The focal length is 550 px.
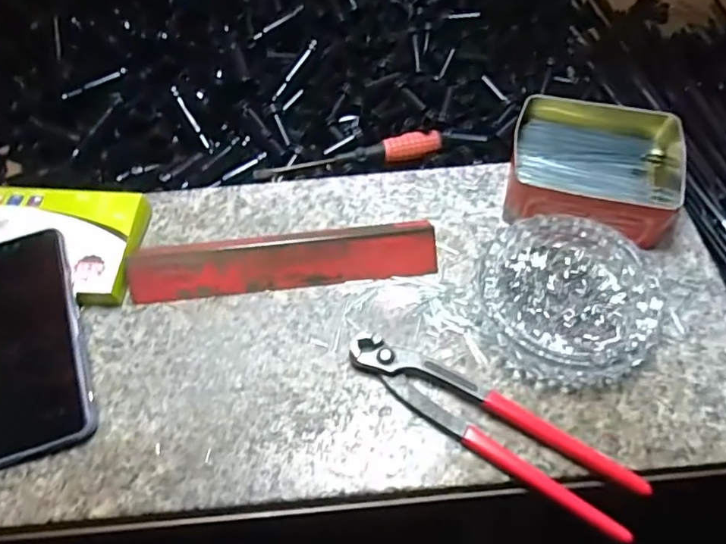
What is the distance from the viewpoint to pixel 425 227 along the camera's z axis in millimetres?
423

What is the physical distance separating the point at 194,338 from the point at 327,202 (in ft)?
0.509

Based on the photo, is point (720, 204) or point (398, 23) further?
point (398, 23)

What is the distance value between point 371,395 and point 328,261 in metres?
0.107

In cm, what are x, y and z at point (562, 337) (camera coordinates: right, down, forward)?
(13.7, 4.5, 38.3)

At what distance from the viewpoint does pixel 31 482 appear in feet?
1.156

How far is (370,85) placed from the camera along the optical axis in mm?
490

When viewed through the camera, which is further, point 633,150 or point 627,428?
point 633,150

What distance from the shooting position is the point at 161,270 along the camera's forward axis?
41.5 centimetres

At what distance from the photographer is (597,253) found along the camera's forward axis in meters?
0.415

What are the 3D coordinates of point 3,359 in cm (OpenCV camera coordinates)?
(-25.3, 6.2, 38.5)

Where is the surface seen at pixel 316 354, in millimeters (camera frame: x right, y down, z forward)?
(-33, 59, 393)

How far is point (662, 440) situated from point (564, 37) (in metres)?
0.416

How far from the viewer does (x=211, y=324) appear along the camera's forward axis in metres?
0.409

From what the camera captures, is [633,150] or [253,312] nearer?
[253,312]

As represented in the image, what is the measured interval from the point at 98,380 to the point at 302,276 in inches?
6.34

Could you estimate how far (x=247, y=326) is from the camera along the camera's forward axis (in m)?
0.407

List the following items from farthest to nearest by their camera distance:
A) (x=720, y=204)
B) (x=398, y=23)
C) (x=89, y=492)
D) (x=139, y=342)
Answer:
(x=398, y=23) → (x=720, y=204) → (x=139, y=342) → (x=89, y=492)

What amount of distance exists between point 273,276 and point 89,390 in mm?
148

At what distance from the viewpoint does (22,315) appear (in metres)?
0.398

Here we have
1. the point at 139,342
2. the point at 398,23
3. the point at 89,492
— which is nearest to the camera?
the point at 89,492

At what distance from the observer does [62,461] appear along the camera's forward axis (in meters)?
0.358

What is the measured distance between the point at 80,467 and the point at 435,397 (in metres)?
0.237
